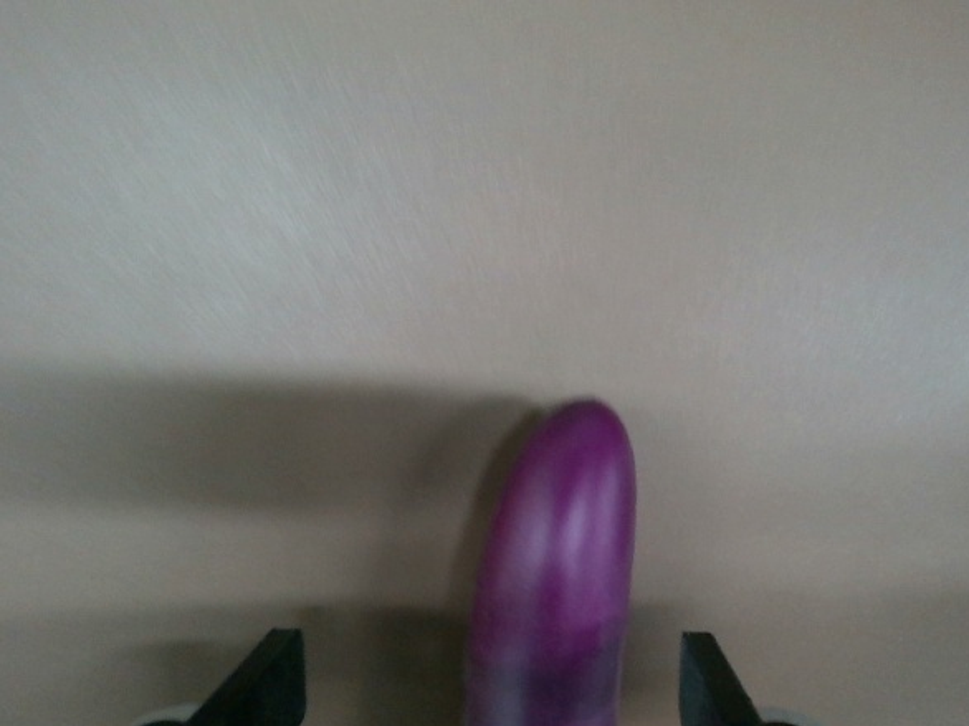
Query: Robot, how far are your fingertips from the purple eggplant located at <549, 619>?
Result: approx 2.3 cm
